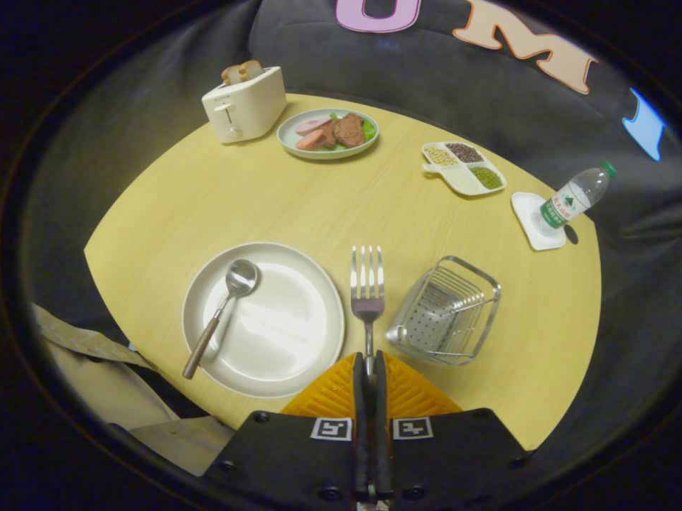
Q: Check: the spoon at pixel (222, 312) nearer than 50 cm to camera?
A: Yes
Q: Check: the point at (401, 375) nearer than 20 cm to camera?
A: Yes
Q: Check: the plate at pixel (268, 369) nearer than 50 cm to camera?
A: Yes
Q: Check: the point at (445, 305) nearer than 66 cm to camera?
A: Yes
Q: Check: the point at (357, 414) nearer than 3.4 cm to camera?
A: No
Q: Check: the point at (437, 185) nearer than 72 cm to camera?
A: Yes
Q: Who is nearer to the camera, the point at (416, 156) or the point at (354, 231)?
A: point at (354, 231)
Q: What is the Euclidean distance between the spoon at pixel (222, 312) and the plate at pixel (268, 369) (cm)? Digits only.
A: 10.0
